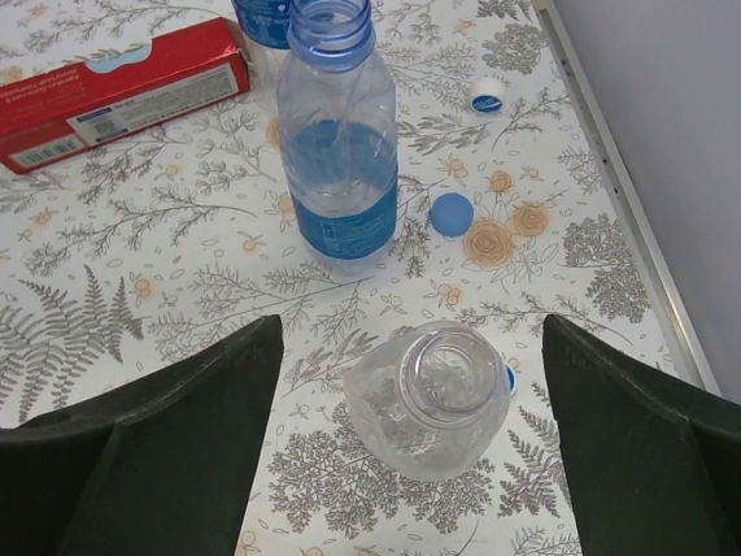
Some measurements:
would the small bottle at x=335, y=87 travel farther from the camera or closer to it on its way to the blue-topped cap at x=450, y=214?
farther
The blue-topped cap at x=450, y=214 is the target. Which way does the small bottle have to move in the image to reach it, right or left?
right
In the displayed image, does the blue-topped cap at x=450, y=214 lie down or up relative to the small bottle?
down
